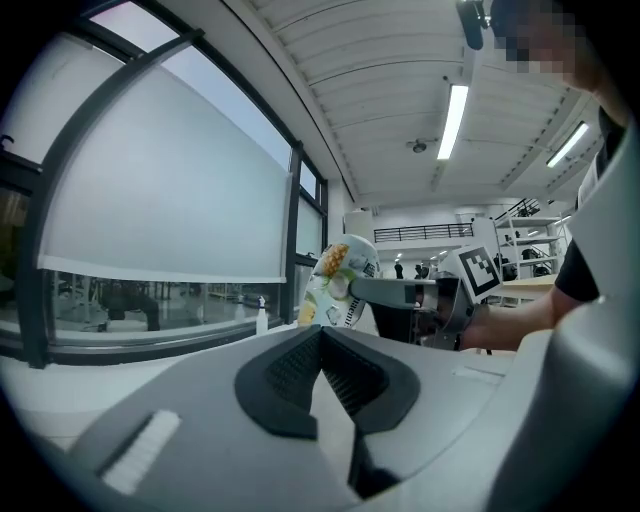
Operator: Find the cup and give the pixel.
Robot: (337,283)
Operator: Need depth of the surface at (404,337) from the camera. Answer in cm. No need to be exact. Write numbers in words.
Robot: sixteen centimetres
Operator: How distant is the surface at (266,243) from the surface at (426,164) in cm? No need to be exact. Write numbers in words.
Robot: three hundred nine centimetres
